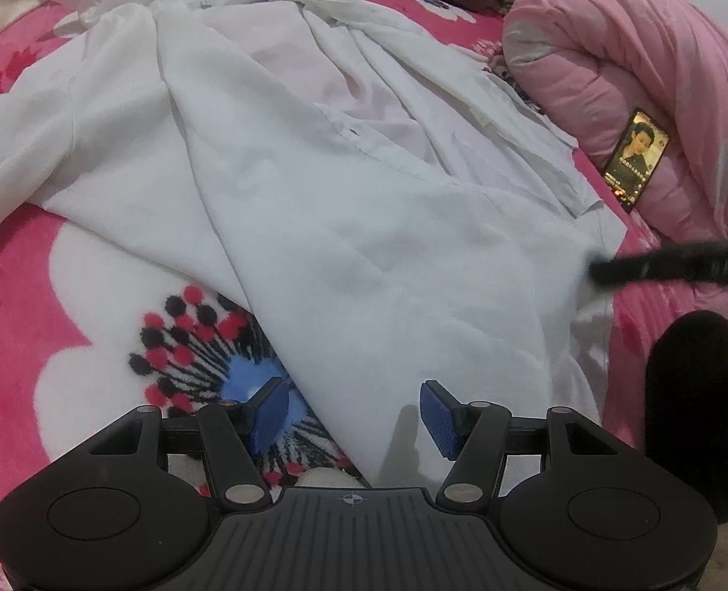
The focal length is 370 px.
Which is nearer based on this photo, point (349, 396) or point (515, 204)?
point (349, 396)

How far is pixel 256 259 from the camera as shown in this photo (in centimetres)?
17.0

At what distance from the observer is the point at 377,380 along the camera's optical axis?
16.4 cm

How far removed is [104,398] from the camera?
123mm

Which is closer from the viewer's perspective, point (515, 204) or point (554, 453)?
point (554, 453)

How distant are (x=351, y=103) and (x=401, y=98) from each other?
0.211 feet

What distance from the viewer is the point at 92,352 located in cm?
12.8

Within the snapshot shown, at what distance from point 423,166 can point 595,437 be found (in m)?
0.200

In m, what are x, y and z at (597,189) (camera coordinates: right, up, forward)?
(0.311, 0.142, 0.403)

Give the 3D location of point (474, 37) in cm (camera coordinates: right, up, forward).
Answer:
(21.5, 49.7, 55.5)

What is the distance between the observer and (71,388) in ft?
0.384

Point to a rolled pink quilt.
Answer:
(639, 60)

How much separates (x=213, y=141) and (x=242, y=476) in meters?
0.181

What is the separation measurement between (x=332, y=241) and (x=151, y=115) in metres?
0.134

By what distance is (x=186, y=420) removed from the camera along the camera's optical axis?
0.088m

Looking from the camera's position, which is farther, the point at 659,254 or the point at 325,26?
the point at 325,26

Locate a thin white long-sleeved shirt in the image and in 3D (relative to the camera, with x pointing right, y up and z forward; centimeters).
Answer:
[333, 213], at (-1.6, 4.4, 19.4)

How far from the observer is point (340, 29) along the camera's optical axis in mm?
316

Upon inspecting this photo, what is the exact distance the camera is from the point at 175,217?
165mm

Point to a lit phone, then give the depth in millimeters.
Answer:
(637, 161), 407 millimeters
